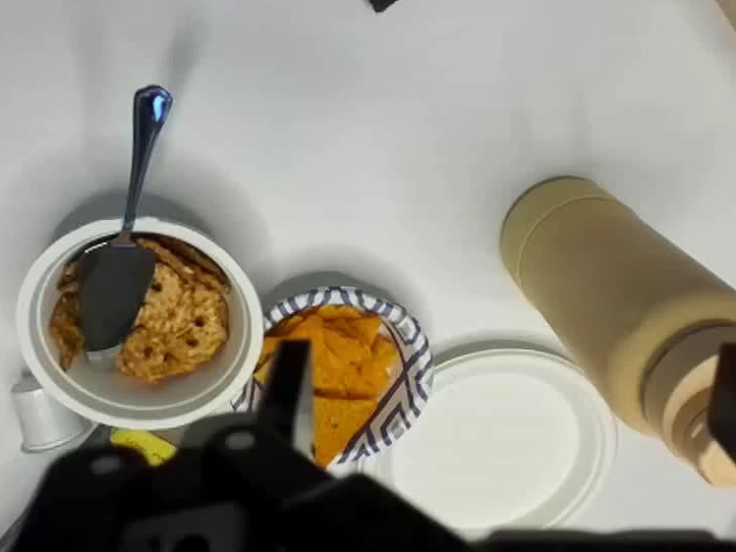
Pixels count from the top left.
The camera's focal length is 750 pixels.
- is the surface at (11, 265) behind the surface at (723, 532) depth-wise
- No
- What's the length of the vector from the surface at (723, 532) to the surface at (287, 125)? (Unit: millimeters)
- They're about 571 millimetres apart.
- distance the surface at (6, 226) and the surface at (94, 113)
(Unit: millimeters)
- 101 millimetres
